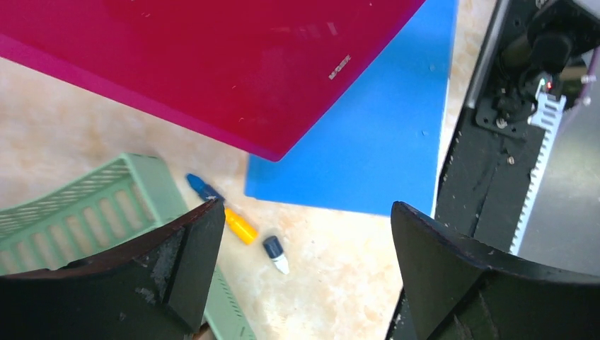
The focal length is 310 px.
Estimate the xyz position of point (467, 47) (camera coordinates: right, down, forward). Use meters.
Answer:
(0.223, -0.168, 0.416)

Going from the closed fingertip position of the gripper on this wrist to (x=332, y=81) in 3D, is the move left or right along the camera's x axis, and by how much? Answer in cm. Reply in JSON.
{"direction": "right", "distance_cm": 2.4}

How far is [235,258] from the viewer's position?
402mm

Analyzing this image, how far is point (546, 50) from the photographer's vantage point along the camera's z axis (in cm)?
31.2

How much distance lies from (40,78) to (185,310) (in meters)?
0.46

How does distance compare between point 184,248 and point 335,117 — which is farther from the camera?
point 335,117

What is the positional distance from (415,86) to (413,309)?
34.8 centimetres

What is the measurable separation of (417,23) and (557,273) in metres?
0.41

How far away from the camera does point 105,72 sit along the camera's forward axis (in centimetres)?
19.2

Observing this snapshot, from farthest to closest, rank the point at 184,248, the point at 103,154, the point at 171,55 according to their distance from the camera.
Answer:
the point at 103,154 → the point at 171,55 → the point at 184,248

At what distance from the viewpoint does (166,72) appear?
0.691 feet

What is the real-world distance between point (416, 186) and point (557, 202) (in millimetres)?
199

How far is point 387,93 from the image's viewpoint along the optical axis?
1.330ft

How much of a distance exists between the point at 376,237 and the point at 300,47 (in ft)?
0.89

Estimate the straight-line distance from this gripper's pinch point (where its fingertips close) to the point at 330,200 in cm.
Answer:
25.8

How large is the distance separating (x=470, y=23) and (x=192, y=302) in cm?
47.9

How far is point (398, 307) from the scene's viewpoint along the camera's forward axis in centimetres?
40.8

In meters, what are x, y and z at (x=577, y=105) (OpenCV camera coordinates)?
(0.375, -0.088, 0.417)

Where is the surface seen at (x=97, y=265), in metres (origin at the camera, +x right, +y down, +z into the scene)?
(-0.049, 0.022, 0.071)

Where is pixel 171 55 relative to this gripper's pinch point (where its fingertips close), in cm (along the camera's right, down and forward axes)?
(-9.0, -9.6, 5.5)

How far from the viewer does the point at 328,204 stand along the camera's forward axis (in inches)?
15.93

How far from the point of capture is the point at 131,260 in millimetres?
77

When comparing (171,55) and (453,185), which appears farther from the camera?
(453,185)

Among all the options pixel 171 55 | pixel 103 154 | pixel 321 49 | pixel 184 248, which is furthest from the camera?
pixel 103 154

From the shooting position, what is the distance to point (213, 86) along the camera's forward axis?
232 mm

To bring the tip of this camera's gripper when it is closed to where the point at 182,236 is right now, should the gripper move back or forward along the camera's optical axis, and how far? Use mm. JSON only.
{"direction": "back", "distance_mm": 48}
